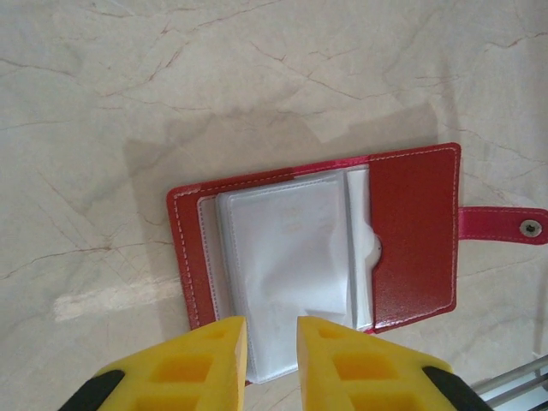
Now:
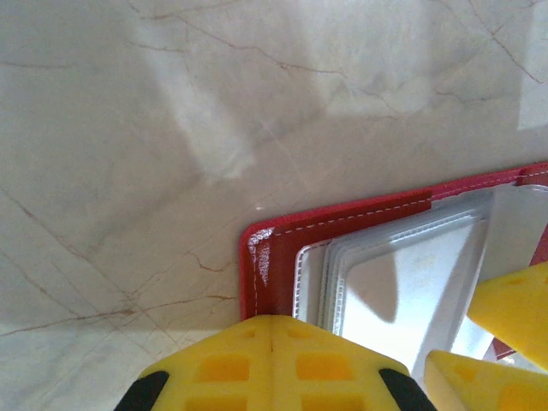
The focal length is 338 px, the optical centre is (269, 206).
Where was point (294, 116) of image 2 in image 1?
[187, 133]
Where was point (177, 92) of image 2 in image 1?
[121, 126]
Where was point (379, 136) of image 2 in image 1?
[246, 140]
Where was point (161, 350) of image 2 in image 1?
[130, 277]
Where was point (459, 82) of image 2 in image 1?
[294, 105]
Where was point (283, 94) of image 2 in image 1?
[178, 122]
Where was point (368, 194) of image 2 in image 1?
[249, 176]
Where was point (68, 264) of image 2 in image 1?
[74, 217]
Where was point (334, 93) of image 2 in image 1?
[209, 119]
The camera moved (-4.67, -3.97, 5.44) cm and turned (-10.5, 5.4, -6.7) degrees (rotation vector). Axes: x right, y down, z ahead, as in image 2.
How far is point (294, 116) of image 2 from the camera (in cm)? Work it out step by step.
In image 1: (187, 133)
Lens distortion: small
Without the rotation = (187, 133) rotated by (10.5, -5.4, 6.7) degrees = (160, 49)
Disparity in x = 160 − 294 = -134 px
Pixels from centre = 160 − 269 = -109 px
Depth = (focal length × move right − pixels from centre × move ahead) / disparity = (338 × (-4.67) − (-109) × 5.44) / (-134) = (-1578.46 − (-592.96)) / (-134) = -985.5 / (-134) = 7.4 cm
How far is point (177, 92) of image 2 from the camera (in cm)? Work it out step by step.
In image 1: (121, 126)
Lens distortion: small
Without the rotation = (121, 126) rotated by (10.5, -5.4, 6.7) degrees = (85, 30)
Disparity in x = 85 − 177 = -92 px
Pixels from centre = 85 − 269 = -184 px
Depth = (focal length × move right − pixels from centre × move ahead) / disparity = (338 × (-4.67) − (-184) × 5.44) / (-92) = (-1578.46 − (-1000.96)) / (-92) = -577.5 / (-92) = 6.3 cm
